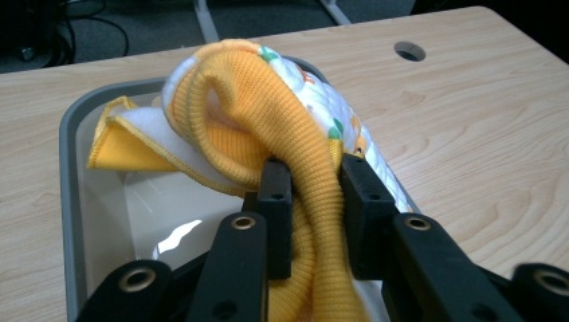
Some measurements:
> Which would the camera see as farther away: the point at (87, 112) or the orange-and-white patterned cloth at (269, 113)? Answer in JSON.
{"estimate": "point at (87, 112)"}
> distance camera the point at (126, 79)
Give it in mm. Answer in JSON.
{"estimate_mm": 334}
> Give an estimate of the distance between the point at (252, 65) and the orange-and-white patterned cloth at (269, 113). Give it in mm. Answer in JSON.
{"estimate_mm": 16}
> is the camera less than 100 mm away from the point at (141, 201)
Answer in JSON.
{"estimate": false}
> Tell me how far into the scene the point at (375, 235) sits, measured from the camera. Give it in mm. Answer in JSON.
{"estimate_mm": 76}
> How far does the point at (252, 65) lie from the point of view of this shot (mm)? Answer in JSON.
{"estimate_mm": 92}
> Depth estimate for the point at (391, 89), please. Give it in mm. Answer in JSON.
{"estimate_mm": 382}
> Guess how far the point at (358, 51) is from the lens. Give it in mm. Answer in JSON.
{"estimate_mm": 419}
